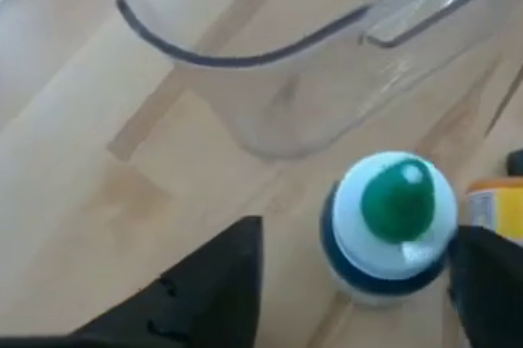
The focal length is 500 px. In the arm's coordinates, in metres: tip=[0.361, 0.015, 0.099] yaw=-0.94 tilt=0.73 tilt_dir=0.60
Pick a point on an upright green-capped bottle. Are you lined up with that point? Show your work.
Upright green-capped bottle: pixel (389, 219)
Going straight down, the gripper lands at: (360, 242)
Gap right in the image ≈ 0.006 m
Gap up in the image ≈ 0.004 m
Image right, in the arm's axes = (cos(yaw), sin(yaw)) = (cos(-0.94), sin(-0.94)) = (0.590, -0.808)
Image up, in the arm's axes = (-sin(yaw), cos(yaw)) = (0.808, 0.590)
Move = gap right × image right + gap up × image up = 0.006 × (0.590, -0.808) + 0.004 × (0.808, 0.590) = (0.007, -0.002) m
New position = tip + move = (0.361, 0.015) + (0.007, -0.002) = (0.368, 0.013) m
Distance to move = √(0.007² + (-0.002)²) = 0.007 m
Lined up (within 0.02 m)? 0.007 < 0.02, so yes
